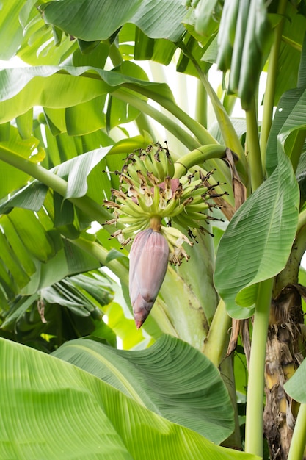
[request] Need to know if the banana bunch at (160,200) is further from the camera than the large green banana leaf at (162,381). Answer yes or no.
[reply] no
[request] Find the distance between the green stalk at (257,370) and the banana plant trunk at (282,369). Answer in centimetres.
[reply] ~17 cm
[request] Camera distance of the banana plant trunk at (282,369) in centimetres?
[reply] ~220 cm
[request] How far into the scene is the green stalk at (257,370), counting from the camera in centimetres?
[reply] ~206 cm
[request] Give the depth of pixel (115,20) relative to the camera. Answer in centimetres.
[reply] ~231 cm
